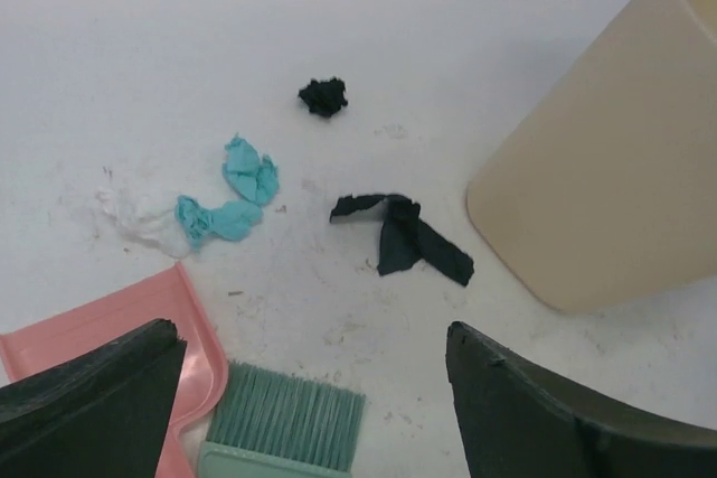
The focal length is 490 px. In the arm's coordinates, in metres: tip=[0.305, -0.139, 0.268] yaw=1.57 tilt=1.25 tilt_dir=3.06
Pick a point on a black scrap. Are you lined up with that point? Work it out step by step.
Black scrap: pixel (411, 241)
Going straight down, the gripper lands at: (242, 405)
Error right in the picture ≈ 0.149 m
Error up in the picture ≈ 0.159 m
Picture right, in the arm's axes = (cos(yaw), sin(yaw)) = (cos(1.57), sin(1.57)) = (0.001, 1.000)
Picture up, in the arm's axes = (-sin(yaw), cos(yaw)) = (-1.000, 0.001)
Move = error right × picture right + error up × picture up = 0.149 × (0.001, 1.000) + 0.159 × (-1.000, 0.001) = (-0.159, 0.149) m
Target = tip + move = (0.305, -0.139) + (-0.159, 0.149) = (0.146, 0.010) m
Length of the move = √((-0.159)² + 0.149²) = 0.218 m
Lined up (within 0.02 m)? 0.218 ≥ 0.02, so no
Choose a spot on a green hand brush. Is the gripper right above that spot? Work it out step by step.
Green hand brush: pixel (279, 447)
Going straight down, the gripper lands at: (242, 405)
Error right in the picture ≈ 0.032 m
Error up in the picture ≈ -0.030 m
Picture right, in the arm's axes = (cos(yaw), sin(yaw)) = (cos(1.57), sin(1.57)) = (0.001, 1.000)
Picture up, in the arm's axes = (-sin(yaw), cos(yaw)) = (-1.000, 0.001)
Move = error right × picture right + error up × picture up = 0.032 × (0.001, 1.000) + (-0.030) × (-1.000, 0.001) = (0.030, 0.032) m
Target = tip + move = (0.305, -0.139) + (0.030, 0.032) = (0.335, -0.107) m
Length of the move = √(0.030² + 0.032²) = 0.044 m
Lined up (within 0.02 m)? 0.044 ≥ 0.02, so no
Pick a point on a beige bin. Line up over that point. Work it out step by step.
Beige bin: pixel (638, 189)
Going straight down, the gripper lands at: (242, 405)
Error right in the picture ≈ 0.244 m
Error up in the picture ≈ 0.136 m
Picture right, in the arm's axes = (cos(yaw), sin(yaw)) = (cos(1.57), sin(1.57)) = (0.001, 1.000)
Picture up, in the arm's axes = (-sin(yaw), cos(yaw)) = (-1.000, 0.001)
Move = error right × picture right + error up × picture up = 0.244 × (0.001, 1.000) + 0.136 × (-1.000, 0.001) = (-0.136, 0.244) m
Target = tip + move = (0.305, -0.139) + (-0.136, 0.244) = (0.169, 0.105) m
Length of the move = √((-0.136)² + 0.244²) = 0.279 m
Lined up already (within 0.02 m)? 0.279 ≥ 0.02, so no
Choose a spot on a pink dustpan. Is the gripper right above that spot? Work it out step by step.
Pink dustpan: pixel (64, 336)
Going straight down, the gripper lands at: (242, 405)
Error right in the picture ≈ -0.139 m
Error up in the picture ≈ 0.047 m
Picture right, in the arm's axes = (cos(yaw), sin(yaw)) = (cos(1.57), sin(1.57)) = (0.001, 1.000)
Picture up, in the arm's axes = (-sin(yaw), cos(yaw)) = (-1.000, 0.001)
Move = error right × picture right + error up × picture up = -0.139 × (0.001, 1.000) + 0.047 × (-1.000, 0.001) = (-0.047, -0.139) m
Target = tip + move = (0.305, -0.139) + (-0.047, -0.139) = (0.258, -0.278) m
Length of the move = √((-0.047)² + (-0.139)²) = 0.147 m
Lined up (within 0.02 m)? 0.147 ≥ 0.02, so no
